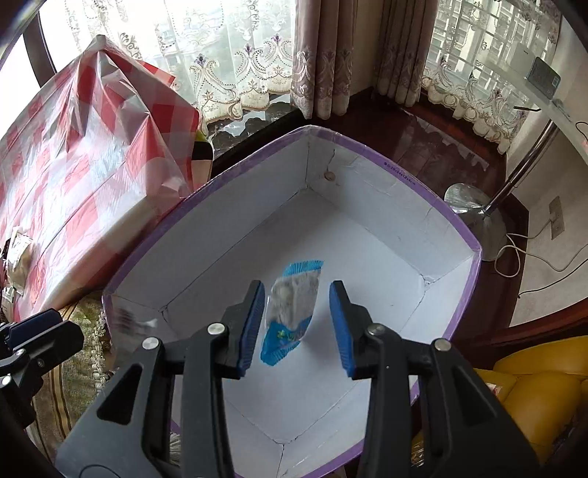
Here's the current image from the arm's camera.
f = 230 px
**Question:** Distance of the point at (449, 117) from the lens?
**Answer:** 45.4in.

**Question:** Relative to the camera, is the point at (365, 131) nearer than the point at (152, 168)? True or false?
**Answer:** False.

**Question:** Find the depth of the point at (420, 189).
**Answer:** 8.2in.

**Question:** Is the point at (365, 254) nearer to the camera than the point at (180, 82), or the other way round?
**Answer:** The point at (365, 254).

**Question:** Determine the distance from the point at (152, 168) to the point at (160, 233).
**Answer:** 2.5in.

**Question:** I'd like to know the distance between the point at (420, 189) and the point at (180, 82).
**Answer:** 35.0in.

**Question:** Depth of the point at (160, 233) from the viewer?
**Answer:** 7.4in.

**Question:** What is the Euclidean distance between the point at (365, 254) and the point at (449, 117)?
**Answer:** 59.3in.

